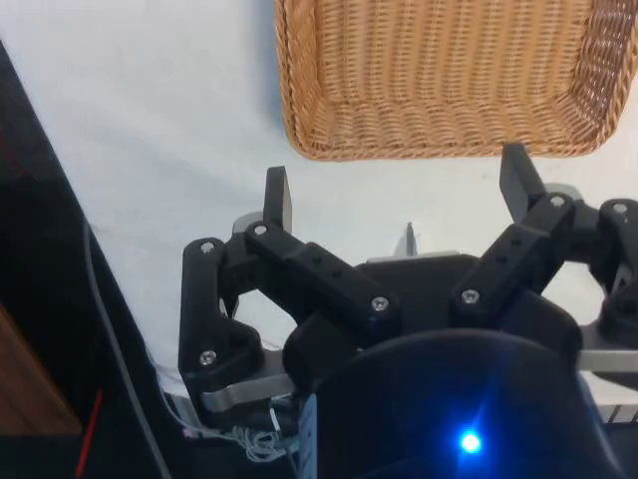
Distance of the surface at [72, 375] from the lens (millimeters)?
1159 mm

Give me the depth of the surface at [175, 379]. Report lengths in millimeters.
945 mm

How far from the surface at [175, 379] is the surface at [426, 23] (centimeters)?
65 cm

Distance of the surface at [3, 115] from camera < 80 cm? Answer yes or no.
No

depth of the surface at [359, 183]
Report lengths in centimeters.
68 cm

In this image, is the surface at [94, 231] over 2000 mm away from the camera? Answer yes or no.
No

